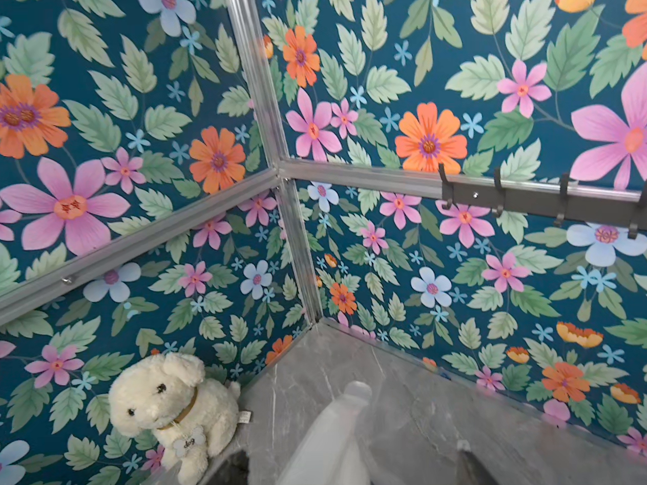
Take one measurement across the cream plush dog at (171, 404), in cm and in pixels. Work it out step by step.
Real span: about 22.6 cm
Edge pixels: (125, 369), (225, 446)
Span in pixels = sqrt((225 - 125)^2 + (446 - 369)^2) = 126 px
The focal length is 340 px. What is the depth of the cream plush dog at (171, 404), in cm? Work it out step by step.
Distance from the camera = focal length * real span / span in pixels = 340 * 22.6 / 126 = 61.0 cm
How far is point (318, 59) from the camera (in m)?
0.586
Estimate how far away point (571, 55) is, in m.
0.379
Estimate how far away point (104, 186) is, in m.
0.527
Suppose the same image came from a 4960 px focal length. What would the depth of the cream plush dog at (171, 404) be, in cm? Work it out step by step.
Distance from the camera = focal length * real span / span in pixels = 4960 * 22.6 / 126 = 889.7 cm
